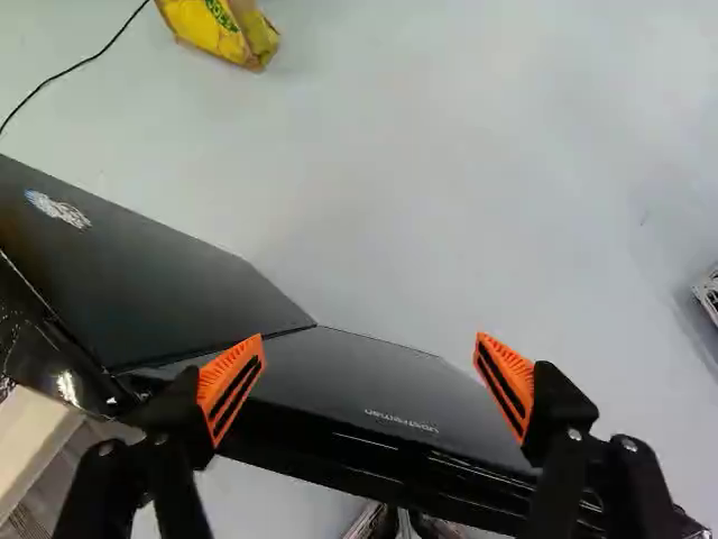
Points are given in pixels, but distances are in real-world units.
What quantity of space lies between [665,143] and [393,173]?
3.788 feet

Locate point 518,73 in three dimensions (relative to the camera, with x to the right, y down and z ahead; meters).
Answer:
(0.634, -0.886, 1.117)

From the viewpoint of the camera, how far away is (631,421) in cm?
94.2

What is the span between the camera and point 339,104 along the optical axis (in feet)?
3.636

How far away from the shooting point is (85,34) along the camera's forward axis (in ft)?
3.821

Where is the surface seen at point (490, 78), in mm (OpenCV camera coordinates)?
(512, -862, 1115)

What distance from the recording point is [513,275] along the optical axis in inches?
39.84

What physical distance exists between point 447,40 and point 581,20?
633 mm

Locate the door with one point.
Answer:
(348, 387)

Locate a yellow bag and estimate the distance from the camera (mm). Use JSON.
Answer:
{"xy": [221, 27], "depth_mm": 986}

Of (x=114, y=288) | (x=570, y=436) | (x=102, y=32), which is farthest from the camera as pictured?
(x=102, y=32)

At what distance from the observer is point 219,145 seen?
43.07 inches

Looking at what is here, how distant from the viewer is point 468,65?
112.3 centimetres

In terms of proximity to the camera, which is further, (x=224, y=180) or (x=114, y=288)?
(x=224, y=180)

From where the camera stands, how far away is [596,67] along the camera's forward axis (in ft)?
3.660

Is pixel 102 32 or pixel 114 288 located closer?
pixel 114 288

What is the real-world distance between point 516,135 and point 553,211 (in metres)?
0.348

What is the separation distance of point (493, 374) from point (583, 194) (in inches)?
49.12

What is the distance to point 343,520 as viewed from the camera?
2.961ft
